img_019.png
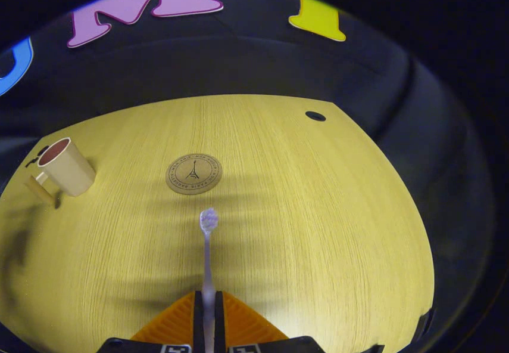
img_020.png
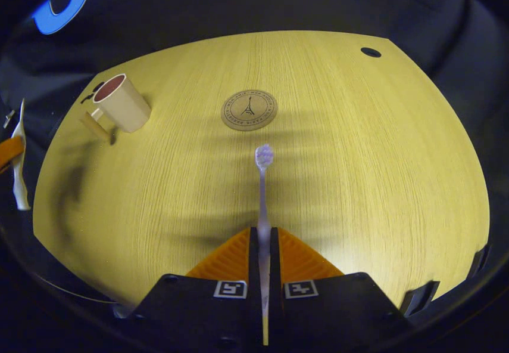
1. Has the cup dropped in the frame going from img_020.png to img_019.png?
yes
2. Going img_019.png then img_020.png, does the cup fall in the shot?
no
